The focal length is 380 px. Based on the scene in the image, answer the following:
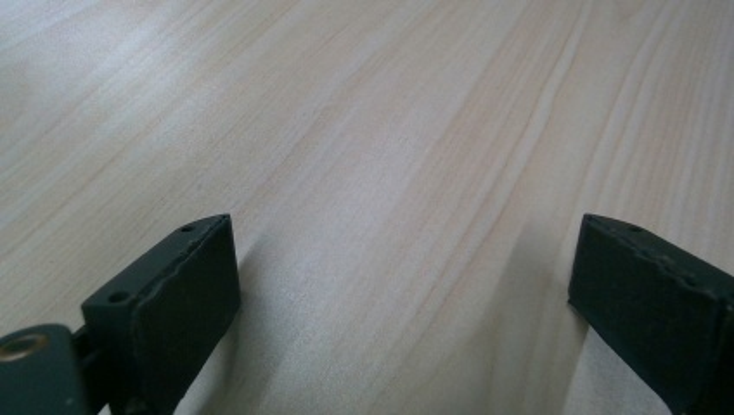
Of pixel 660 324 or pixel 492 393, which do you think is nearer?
pixel 660 324

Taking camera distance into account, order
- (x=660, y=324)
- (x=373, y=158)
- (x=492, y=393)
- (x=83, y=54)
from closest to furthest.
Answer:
(x=660, y=324) → (x=492, y=393) → (x=373, y=158) → (x=83, y=54)

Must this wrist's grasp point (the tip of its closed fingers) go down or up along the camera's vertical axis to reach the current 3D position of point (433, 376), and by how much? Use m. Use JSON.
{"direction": "down", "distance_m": 0.035}

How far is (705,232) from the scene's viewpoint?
113mm

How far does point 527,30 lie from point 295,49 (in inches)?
3.75

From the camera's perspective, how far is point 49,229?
11.1cm

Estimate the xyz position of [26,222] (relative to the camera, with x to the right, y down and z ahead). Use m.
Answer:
(-0.102, 0.004, 0.112)

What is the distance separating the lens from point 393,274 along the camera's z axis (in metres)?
0.106

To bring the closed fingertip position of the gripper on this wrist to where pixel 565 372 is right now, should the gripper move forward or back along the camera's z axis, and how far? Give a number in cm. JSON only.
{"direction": "back", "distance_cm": 1.9}

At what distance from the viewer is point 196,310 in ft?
0.226

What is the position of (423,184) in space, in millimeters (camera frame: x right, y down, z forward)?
(18, -8, 120)

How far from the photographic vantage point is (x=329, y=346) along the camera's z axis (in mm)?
97

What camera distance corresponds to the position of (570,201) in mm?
117

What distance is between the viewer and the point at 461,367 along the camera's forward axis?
0.312 feet

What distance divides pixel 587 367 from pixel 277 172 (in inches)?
4.06

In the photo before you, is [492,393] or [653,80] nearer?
[492,393]

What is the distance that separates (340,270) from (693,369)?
0.076 m

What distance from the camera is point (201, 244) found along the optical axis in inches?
2.83

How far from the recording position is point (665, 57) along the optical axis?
0.148 meters

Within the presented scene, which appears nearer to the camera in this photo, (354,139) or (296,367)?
(296,367)

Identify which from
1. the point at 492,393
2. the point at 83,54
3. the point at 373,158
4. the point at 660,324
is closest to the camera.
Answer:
the point at 660,324

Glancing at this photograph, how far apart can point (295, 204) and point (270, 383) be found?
50mm

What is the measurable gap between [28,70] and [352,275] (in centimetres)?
14.6

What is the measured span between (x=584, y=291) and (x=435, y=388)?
0.139ft

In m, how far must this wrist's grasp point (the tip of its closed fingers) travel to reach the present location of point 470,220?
0.022

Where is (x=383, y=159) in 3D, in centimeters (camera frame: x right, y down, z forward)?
(0.5, -1.6, 12.4)

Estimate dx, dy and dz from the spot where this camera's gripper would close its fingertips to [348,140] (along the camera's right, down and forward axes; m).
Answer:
(-0.016, -0.030, 0.014)
